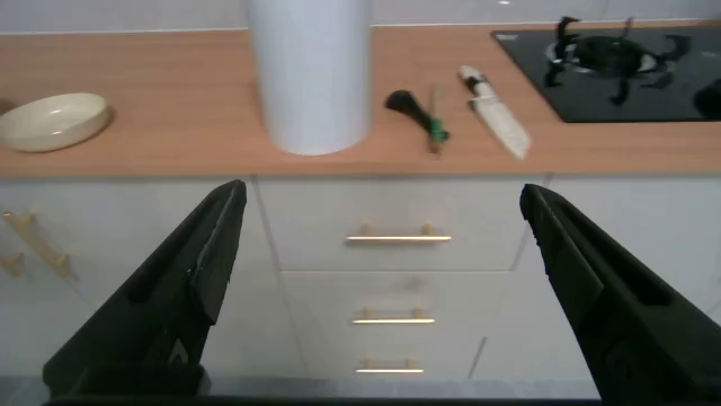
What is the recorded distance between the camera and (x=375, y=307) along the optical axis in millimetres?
673

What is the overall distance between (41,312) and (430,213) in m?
0.85

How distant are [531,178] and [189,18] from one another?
85.2cm

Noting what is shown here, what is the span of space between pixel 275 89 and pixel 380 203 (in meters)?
0.20

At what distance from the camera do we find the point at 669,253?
1.822ft

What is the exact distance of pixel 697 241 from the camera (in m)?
0.54

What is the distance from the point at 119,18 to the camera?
0.87 m

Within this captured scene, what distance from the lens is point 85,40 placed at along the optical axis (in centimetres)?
84.2

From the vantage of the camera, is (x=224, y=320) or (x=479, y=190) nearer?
(x=479, y=190)

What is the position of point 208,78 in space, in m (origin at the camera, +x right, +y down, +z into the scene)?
(-0.271, -0.220, 0.651)

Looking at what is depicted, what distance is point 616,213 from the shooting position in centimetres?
50.1

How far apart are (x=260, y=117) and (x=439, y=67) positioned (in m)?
0.34

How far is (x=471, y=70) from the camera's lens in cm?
59.7

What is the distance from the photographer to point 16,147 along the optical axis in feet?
1.52

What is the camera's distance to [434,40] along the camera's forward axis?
0.78 meters

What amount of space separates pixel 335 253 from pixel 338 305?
14.6cm

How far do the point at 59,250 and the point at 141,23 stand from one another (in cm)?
58.6

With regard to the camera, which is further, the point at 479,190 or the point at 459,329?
the point at 459,329

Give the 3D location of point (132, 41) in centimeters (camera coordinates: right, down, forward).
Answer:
(-52.4, -36.7, 82.8)

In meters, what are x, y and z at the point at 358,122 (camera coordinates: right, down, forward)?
(-0.002, -0.099, 0.462)
